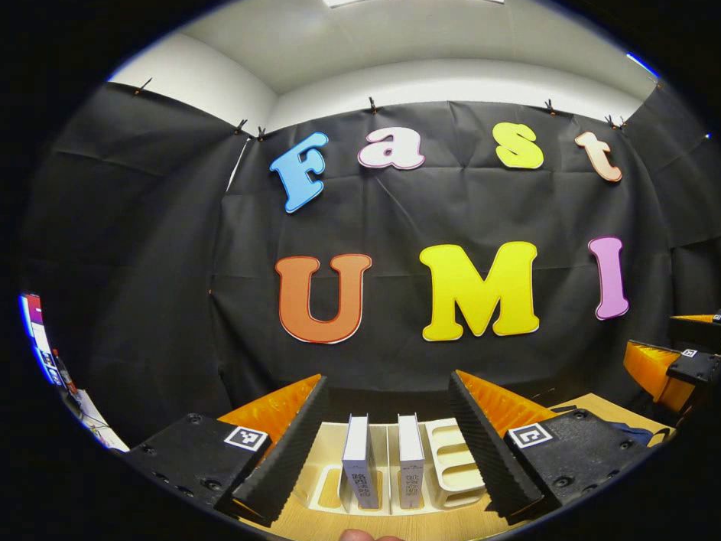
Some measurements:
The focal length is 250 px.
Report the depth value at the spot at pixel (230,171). It's about 28.1 in away.
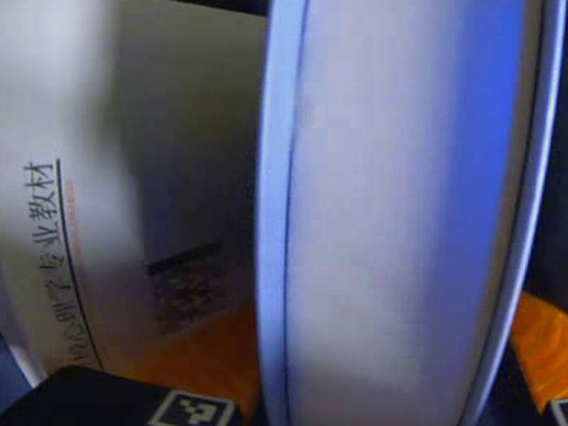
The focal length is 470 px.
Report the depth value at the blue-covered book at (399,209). It's about 2.6 in away.
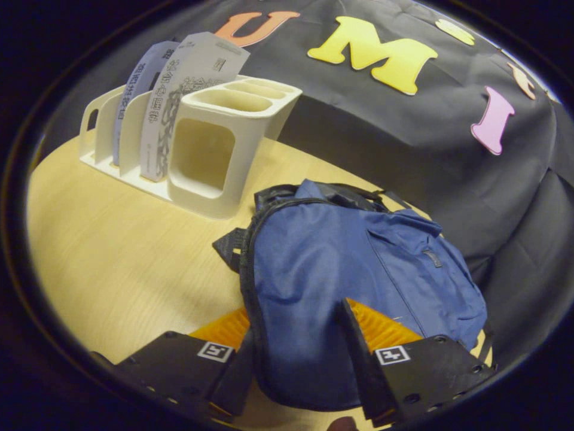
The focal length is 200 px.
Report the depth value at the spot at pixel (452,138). It's about 16.5 in away.
